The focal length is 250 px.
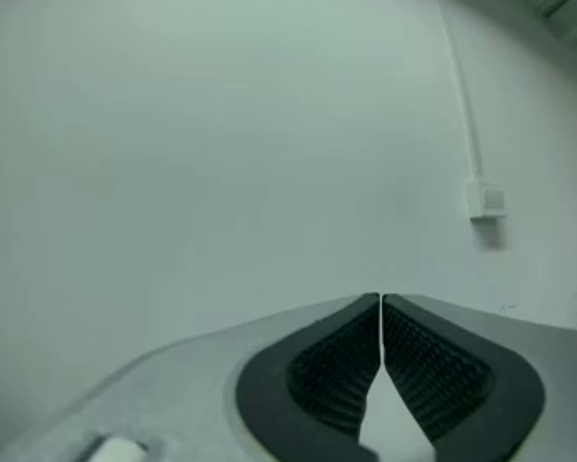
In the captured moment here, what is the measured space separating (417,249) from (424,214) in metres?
0.08

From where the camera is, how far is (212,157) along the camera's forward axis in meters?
0.46

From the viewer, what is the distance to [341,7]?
51.0 centimetres

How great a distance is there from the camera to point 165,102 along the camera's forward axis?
462 mm

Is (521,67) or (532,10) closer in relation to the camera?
(521,67)

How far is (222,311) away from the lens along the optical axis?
0.44m

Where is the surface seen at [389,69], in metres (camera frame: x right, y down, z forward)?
(0.227, -0.399, 0.499)

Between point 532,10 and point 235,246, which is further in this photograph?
point 532,10

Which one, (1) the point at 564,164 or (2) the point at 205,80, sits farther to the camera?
(1) the point at 564,164

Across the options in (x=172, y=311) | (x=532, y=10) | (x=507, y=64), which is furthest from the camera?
(x=532, y=10)

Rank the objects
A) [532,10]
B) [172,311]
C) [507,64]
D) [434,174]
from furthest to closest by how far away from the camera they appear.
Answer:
[532,10] → [507,64] → [434,174] → [172,311]

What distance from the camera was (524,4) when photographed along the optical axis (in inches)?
24.23

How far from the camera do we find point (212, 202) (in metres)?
0.45

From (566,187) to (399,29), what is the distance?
0.80m

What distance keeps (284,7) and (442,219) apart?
2.147ft

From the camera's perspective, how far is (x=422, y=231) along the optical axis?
1.534ft

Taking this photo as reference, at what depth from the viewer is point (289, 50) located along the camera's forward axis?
48.8cm

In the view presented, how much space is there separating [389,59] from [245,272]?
59.0cm

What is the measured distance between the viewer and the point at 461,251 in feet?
1.53

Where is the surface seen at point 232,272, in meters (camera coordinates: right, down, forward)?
(-0.093, 0.069, 0.445)

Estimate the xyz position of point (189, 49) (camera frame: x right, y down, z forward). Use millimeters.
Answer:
(-243, -368, 474)

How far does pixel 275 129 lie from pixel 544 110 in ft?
3.25

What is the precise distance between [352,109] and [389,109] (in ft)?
0.30
